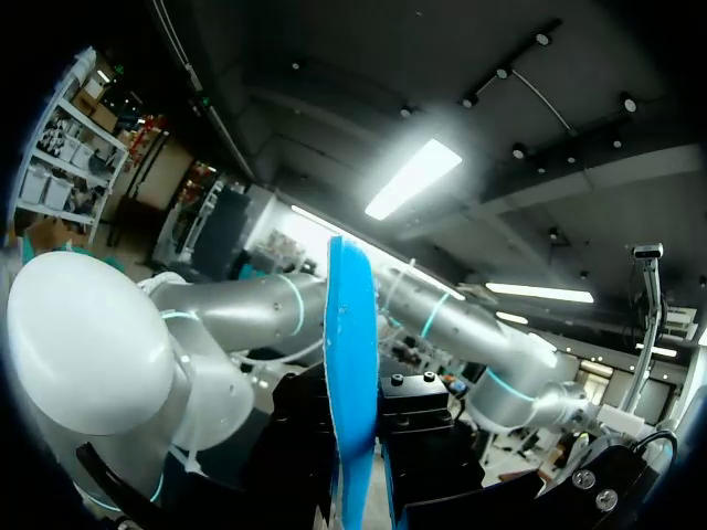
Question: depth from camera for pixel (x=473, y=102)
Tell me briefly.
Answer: 1.4 m.

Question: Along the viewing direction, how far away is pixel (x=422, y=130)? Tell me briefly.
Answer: It's about 2.1 m away.

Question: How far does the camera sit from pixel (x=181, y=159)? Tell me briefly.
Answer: Close to 2.8 m.

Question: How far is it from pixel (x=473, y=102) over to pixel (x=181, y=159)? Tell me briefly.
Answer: It's about 4.3 m.

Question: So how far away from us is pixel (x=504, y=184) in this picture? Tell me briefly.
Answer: Looks like 2.0 m.

